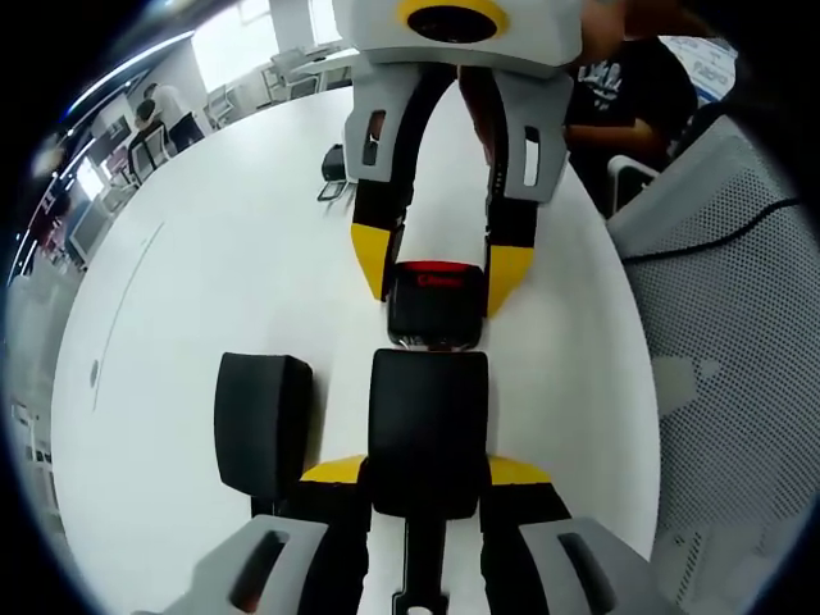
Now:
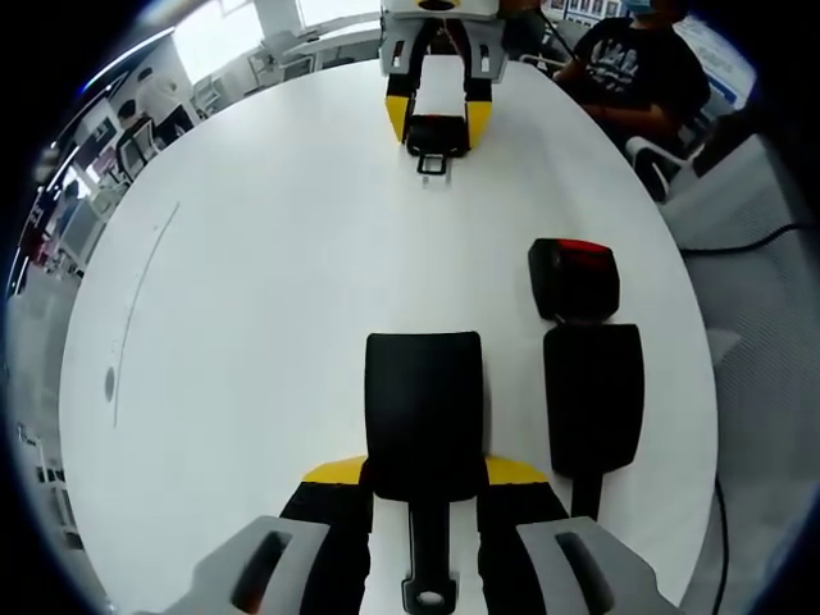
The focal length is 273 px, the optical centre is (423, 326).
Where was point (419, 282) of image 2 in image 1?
[301, 302]
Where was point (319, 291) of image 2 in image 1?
[231, 306]
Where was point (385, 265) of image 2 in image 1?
[280, 286]
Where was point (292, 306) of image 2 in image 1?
[212, 318]
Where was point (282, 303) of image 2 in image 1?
[206, 314]
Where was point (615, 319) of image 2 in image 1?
[511, 346]
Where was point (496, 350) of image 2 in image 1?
[352, 370]
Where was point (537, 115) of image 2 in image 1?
hidden
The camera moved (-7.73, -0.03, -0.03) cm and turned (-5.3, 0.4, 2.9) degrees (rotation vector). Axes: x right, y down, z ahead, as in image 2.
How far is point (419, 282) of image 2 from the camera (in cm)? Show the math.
In image 1: (301, 302)
Lens distortion: too large to triangulate
Depth ~ 15.9 cm
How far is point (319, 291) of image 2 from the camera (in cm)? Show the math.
In image 1: (231, 306)
Lens distortion: too large to triangulate
Depth ~ 16.0 cm
